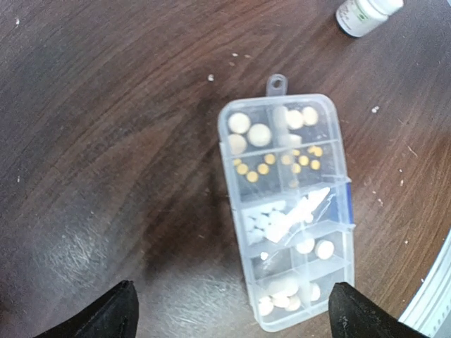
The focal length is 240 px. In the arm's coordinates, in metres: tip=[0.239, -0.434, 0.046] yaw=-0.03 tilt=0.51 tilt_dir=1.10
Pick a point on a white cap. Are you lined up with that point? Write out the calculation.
White cap: at (387, 10)
Where the gripper would land: (219, 270)
Offset right in the picture ≈ 0.103 m
Offset up in the picture ≈ 0.166 m
Picture right, in the arm's axes = (cos(yaw), sin(yaw)) = (cos(-0.03), sin(-0.03)) = (1.000, -0.030)
Picture up, in the arm's axes = (-sin(yaw), cos(yaw)) = (0.030, 1.000)
Move = offset right · picture right + offset up · picture up = 0.103 · (1.000, -0.030) + 0.166 · (0.030, 1.000) = (0.108, 0.163) m
New position = tip + move = (0.239, -0.434) + (0.108, 0.163) = (0.347, -0.271) m
Length of the move = √(0.108² + 0.163²) = 0.196 m
Lined up (within 0.02 m)? 0.196 ≥ 0.02, so no
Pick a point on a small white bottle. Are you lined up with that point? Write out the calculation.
Small white bottle: at (357, 17)
Where the gripper would land: (219, 270)
Offset right in the picture ≈ 0.093 m
Offset up in the picture ≈ 0.169 m
Picture right, in the arm's axes = (cos(yaw), sin(yaw)) = (cos(-0.03), sin(-0.03)) = (1.000, -0.030)
Picture up, in the arm's axes = (-sin(yaw), cos(yaw)) = (0.030, 1.000)
Move = offset right · picture right + offset up · picture up = 0.093 · (1.000, -0.030) + 0.169 · (0.030, 1.000) = (0.098, 0.166) m
New position = tip + move = (0.239, -0.434) + (0.098, 0.166) = (0.337, -0.268) m
Length of the move = √(0.098² + 0.166²) = 0.193 m
Lined up (within 0.02 m)? 0.193 ≥ 0.02, so no
